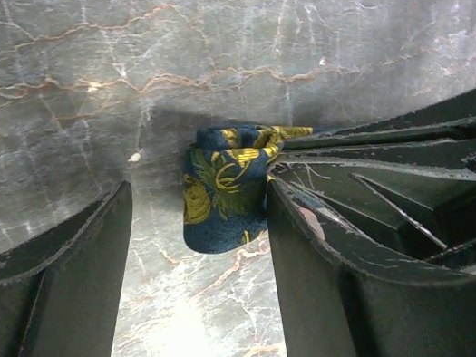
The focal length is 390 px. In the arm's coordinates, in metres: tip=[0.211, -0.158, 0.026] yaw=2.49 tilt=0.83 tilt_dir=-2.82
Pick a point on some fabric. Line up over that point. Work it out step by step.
Fabric: at (232, 152)
Where the gripper would land: (197, 189)
Offset right in the image ≈ 0.005 m
Offset up in the image ≈ 0.018 m
Image right, in the arm's axes = (cos(yaw), sin(yaw)) = (cos(2.49), sin(2.49)) = (-0.795, 0.606)
Image up, in the arm's axes = (-sin(yaw), cos(yaw)) = (-0.606, -0.795)
Move = offset right × image right + offset up × image up = 0.005 × (-0.795, 0.606) + 0.018 × (-0.606, -0.795) = (-0.015, -0.011) m
Target = tip + move = (0.211, -0.158) + (-0.015, -0.011) = (0.196, -0.169) m
Length of the move = √((-0.015)² + (-0.011)²) = 0.019 m
Already lined up (within 0.02 m)? 0.019 < 0.02, so yes
